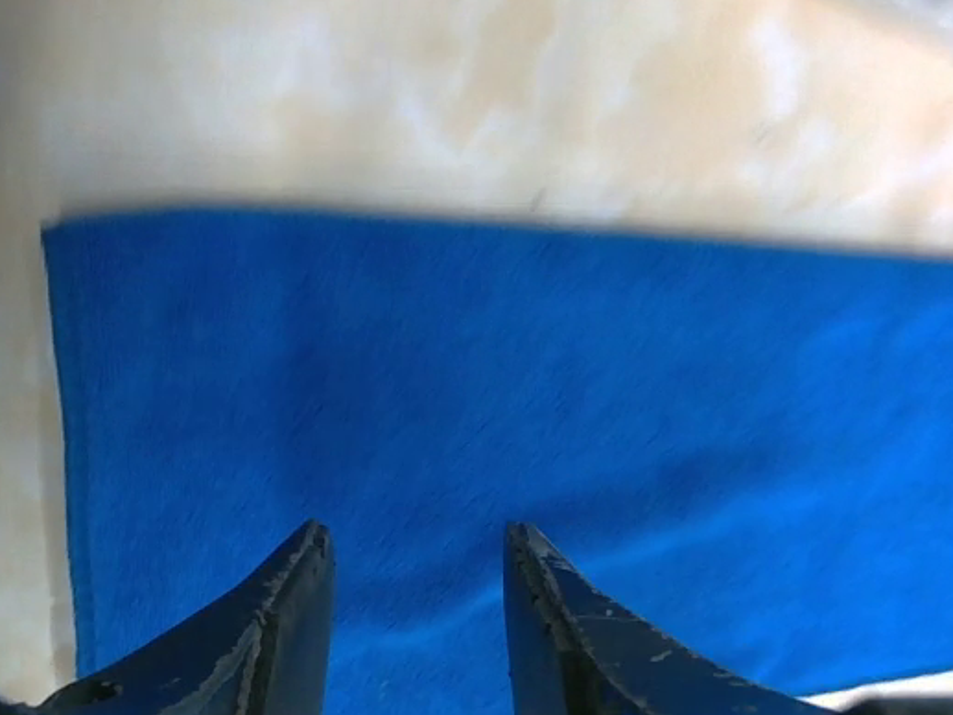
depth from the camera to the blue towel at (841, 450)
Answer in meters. 0.236 metres.
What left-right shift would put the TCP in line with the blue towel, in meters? 0.127 metres to the right, roughly.
